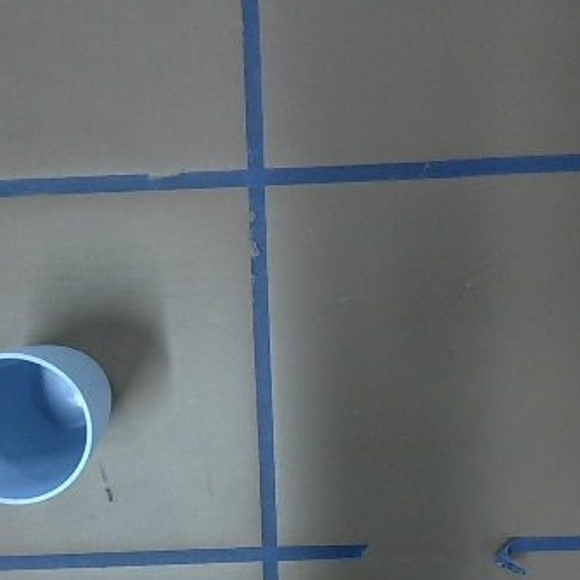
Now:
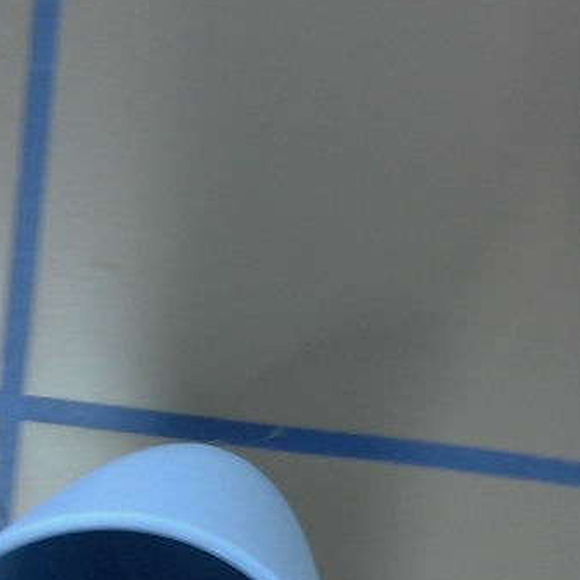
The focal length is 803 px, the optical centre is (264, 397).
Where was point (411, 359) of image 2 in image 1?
[506, 105]
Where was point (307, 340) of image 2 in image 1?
[439, 105]
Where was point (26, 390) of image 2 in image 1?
[268, 172]
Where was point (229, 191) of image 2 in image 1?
[376, 19]
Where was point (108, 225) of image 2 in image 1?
[305, 56]
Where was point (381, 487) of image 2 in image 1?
[501, 194]
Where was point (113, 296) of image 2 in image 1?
[314, 101]
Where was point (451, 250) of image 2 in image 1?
[520, 30]
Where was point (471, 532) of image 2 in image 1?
[563, 214]
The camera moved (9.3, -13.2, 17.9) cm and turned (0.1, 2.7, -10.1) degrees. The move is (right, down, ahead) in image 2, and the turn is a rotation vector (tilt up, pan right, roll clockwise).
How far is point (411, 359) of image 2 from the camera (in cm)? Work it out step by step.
Match in image 1: (506, 105)
Lens distortion: small
Corrected for the turn = (506, 105) rotated by (-0.1, -2.7, 10.1) degrees = (512, 154)
Shift in y = 154 - 359 = -205 px
Pixels from centre = 154 - 397 = -243 px
Depth = (focal length * move down - pixels from centre * move ahead) / shift = (803 * (-13.2) - (-243) * 17.9) / (-205) = (-10599.6 - (-4349.7)) / (-205) = -6249.9 / (-205) = 30.5 cm
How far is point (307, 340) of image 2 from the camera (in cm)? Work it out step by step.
Match in image 1: (439, 105)
Lens distortion: small
Corrected for the turn = (439, 105) rotated by (-0.1, -2.7, 10.1) degrees = (447, 141)
Shift in y = 141 - 340 = -199 px
Pixels from centre = 141 - 397 = -256 px
Depth = (focal length * move down - pixels from centre * move ahead) / shift = (803 * (-13.2) - (-256) * 17.9) / (-199) = (-10599.6 - (-4582.4)) / (-199) = -6017.2 / (-199) = 30.2 cm
